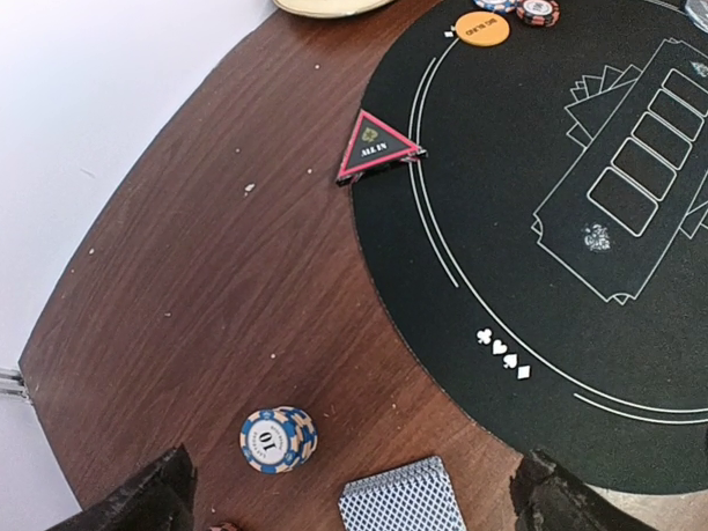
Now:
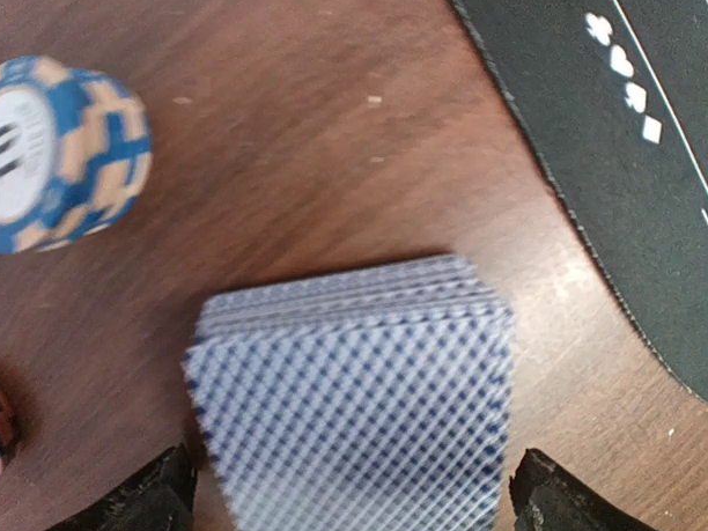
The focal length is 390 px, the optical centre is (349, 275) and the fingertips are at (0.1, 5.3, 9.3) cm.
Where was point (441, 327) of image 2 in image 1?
[427, 482]
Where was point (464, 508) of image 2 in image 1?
out of view
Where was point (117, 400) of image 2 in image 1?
[309, 529]
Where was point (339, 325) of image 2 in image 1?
[393, 485]
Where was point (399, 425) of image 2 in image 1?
[420, 523]
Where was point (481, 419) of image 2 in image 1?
[450, 518]
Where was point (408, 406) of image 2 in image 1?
[421, 516]
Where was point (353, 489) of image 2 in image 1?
out of view
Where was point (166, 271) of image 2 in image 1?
[328, 476]
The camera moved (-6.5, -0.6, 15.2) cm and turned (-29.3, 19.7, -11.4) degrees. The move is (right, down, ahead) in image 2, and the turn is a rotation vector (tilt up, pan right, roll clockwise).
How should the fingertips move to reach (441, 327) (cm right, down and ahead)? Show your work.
Match in image 1: (427, 482)
Lens distortion: large, but it mostly cancels out here
With the camera's turn undone = (427, 482) rotated by (29.3, -19.7, 11.4) degrees = (269, 263)
Parallax in x = 269 − 441 = -172 px
Pixels from centre = 269 − 349 = -80 px
Depth = (focal length × move right − pixels from centre × move ahead) ÷ parallax = (390 × (-6.5) − (-80) × 15.2) ÷ (-172) = (-2535 − (-1216)) ÷ (-172) = -1319 ÷ (-172) = 7.7 cm
Right of the camera = (x − centre x) × depth ÷ focal length = (441 − 349) × 7.7 ÷ 390 = 1.8 cm
Down from the camera = (y − centre y) × depth ÷ focal length = (327 − 275) × 7.7 ÷ 390 = 1.0 cm
Offset = (right, down, depth) − fingertips = (1.8, 1.0, 7.7) − (0.1, 5.3, 9.3) = (1.7, -4.3, -1.6) cm
Would the fingertips close on that exact spot? no
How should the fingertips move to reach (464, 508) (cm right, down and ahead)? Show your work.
Match in image 1: out of view, so can't triangulate
Depth ≈ 8.3 cm
Right of the camera ≈ 2.9 cm
Down from the camera ≈ 5.9 cm
Offset = (right, down, depth) − fingertips = (2.9, 5.9, 8.3) − (0.1, 5.3, 9.3) = (2.8, 0.6, -1.0) cm
Would the fingertips close on that exact spot? maybe
